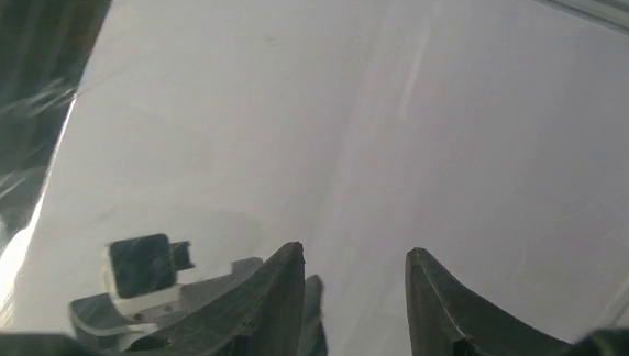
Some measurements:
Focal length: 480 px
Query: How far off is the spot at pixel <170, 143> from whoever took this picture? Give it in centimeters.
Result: Roughly 65.7 centimeters
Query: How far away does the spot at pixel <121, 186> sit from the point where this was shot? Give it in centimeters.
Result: Roughly 67.3 centimeters
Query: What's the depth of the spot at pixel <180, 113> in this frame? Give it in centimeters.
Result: Roughly 65.6 centimeters
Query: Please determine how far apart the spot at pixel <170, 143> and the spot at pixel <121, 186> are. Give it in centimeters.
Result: Roughly 9.3 centimeters
